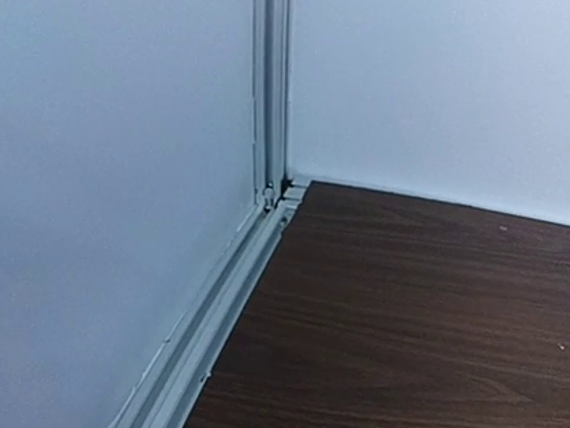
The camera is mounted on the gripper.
Query: As seen in the photo, which lies farther from the camera: pixel (47,254) or pixel (510,102)? Format: JSON
Result: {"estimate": "pixel (510,102)"}
Query: Give the depth of pixel (212,380) relative to the camera. Answer in mm. No need to be exact. Format: JSON
Result: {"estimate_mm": 269}
Query: what depth is pixel (453,183) at
Answer in mm. No need to be exact. Format: JSON
Result: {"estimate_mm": 477}
Query: Distance of pixel (379,356) from the lens? Answer in mm. No need to be exact. Format: JSON
Result: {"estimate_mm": 283}
Query: Looking at this photo, what's the depth of pixel (312,412)? Answer in mm. No need to be exact. Format: JSON
Result: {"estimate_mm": 248}
Query: What's the depth to pixel (438,42)? Answer in mm. No need to be exact. Format: JSON
Result: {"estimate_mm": 413}
Query: How far is pixel (453,183) from pixel (47,254)? Answer in mm. No need to be exact. Format: JSON
Result: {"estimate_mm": 409}
